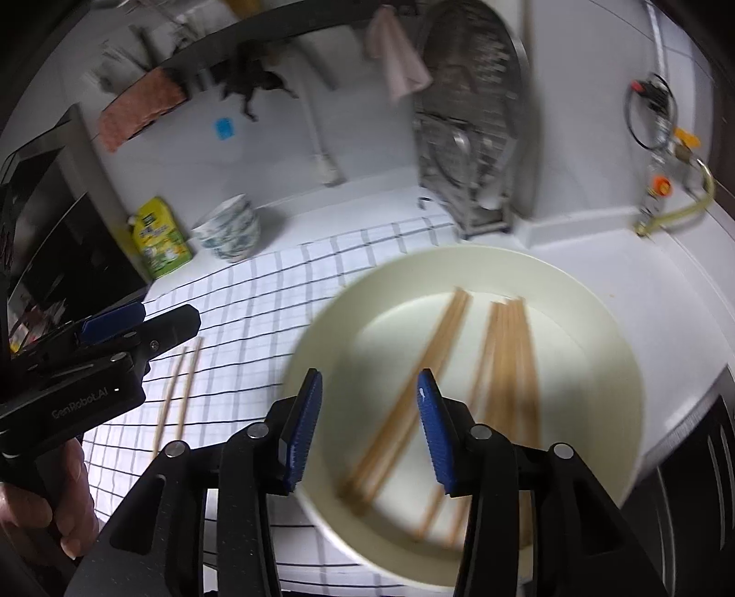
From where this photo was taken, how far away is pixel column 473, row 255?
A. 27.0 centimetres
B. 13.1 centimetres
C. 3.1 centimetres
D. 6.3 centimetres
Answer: A
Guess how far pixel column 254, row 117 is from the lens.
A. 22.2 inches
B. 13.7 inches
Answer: B
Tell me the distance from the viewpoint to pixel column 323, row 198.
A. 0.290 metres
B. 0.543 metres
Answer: B
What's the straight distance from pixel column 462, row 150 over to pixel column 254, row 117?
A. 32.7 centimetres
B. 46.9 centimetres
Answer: A
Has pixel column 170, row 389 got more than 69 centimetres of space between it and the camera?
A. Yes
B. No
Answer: B
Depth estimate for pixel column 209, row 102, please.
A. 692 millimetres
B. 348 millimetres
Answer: B
